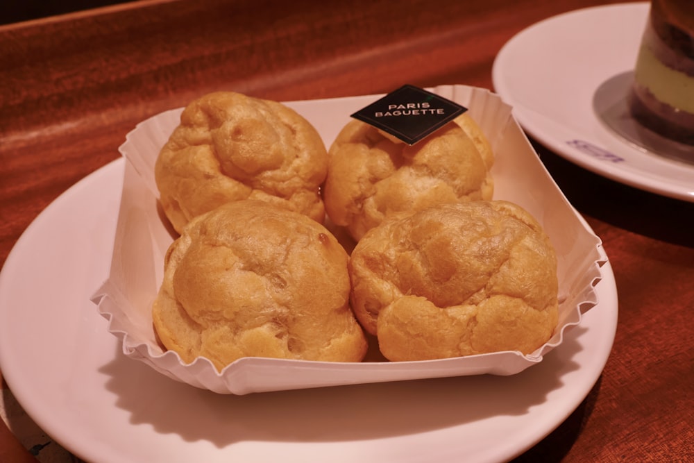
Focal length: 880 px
1. Judging by depth only, is the golden brown pastry at pixel (257, 289) nearer to the viewer than the black square label? Yes or no?
Yes
2. Judging by depth only, is point (478, 239) nearer to the viewer than point (638, 293)? Yes or no?
Yes
3. Judging by depth only, is point (439, 269) nearer to the viewer than point (41, 69)? Yes or no?
Yes
4. Distance of the golden brown pastry at pixel (257, 289) relative to point (478, 239)?
About 6.1 cm
5. How far is it from the black square label at pixel (409, 114) over to point (638, 293)?
About 9.8 cm
